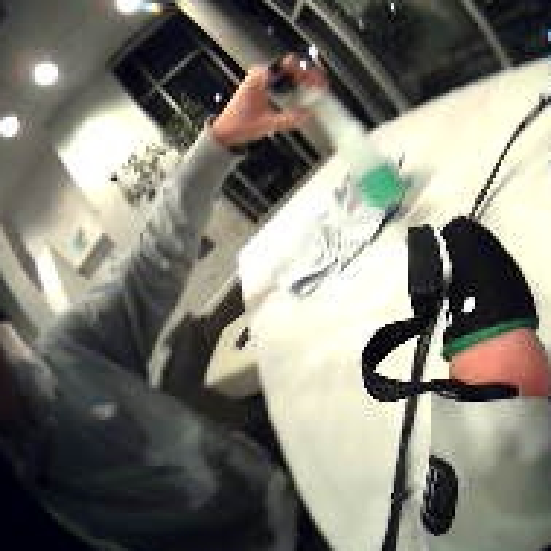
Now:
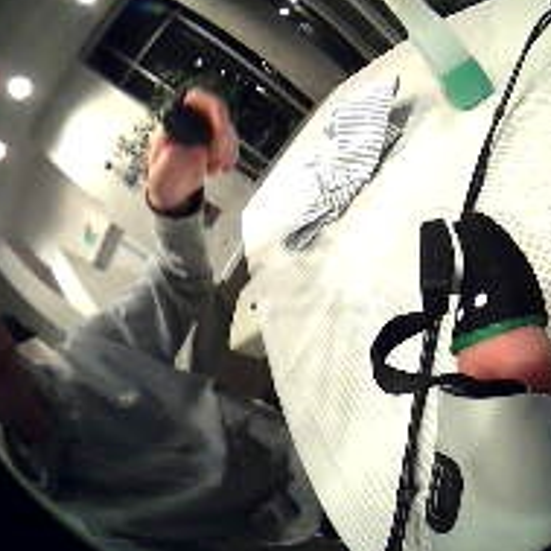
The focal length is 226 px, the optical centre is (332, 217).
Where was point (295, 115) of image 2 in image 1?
[301, 164]
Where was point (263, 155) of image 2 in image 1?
[266, 199]
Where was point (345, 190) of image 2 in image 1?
[348, 248]
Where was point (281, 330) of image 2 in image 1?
[279, 370]
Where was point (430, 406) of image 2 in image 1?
[413, 424]
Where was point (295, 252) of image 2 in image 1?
[297, 298]
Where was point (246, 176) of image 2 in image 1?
[245, 216]
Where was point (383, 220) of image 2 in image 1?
[381, 277]
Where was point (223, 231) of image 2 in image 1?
[214, 265]
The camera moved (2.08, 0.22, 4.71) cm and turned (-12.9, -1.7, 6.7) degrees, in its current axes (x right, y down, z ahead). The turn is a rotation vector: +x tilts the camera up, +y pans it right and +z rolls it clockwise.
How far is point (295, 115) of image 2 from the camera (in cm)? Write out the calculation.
Same point in image 1: (301, 164)
Lens distortion: too large to triangulate
Depth by eye: about 348.7 cm
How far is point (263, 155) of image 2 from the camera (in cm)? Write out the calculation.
Same point in image 1: (266, 199)
Lens distortion: small
Without the rotation = (266, 199) rotated by (12.9, 1.7, -6.7) degrees = (266, 154)
Parallax in x = 266 - 263 = 3 px, too small to triangulate
Depth by eye: about 343.7 cm
